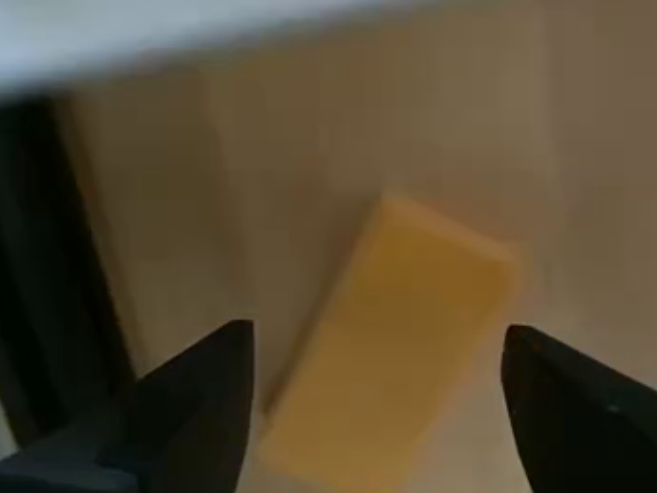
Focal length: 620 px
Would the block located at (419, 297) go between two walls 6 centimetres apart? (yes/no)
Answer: yes
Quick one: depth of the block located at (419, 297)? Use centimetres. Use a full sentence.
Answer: From where the picture was taken, the block located at (419, 297) is about 13 centimetres away.
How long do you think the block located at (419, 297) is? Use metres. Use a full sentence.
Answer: The actual length of the block located at (419, 297) is close to 0.07 metres.
